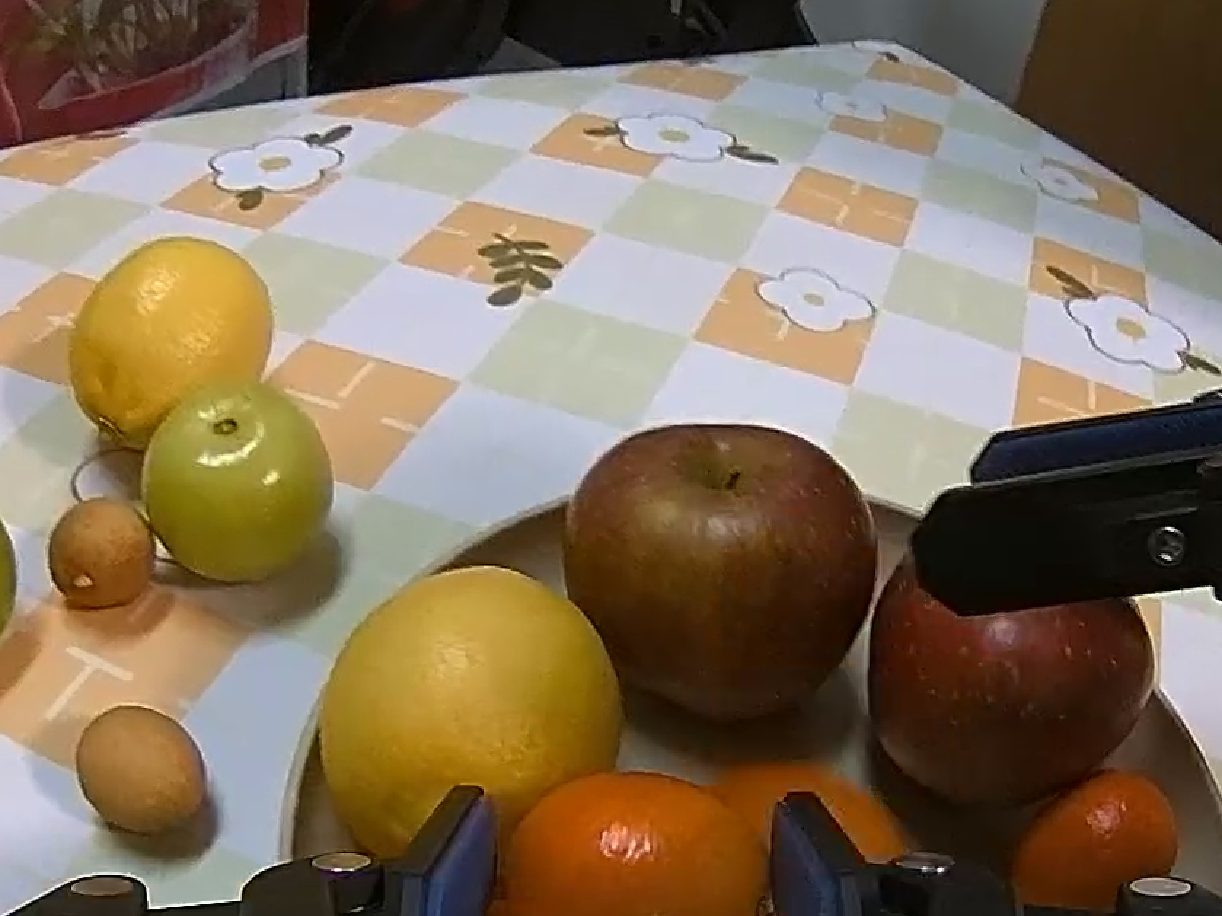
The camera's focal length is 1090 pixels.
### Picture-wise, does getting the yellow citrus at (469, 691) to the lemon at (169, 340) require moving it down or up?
up

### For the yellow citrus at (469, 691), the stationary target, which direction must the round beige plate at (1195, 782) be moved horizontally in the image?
left

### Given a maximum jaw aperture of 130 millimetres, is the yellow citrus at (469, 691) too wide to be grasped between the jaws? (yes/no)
No.

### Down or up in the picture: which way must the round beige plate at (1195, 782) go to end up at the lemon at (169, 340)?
up

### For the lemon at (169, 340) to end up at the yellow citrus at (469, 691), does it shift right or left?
right

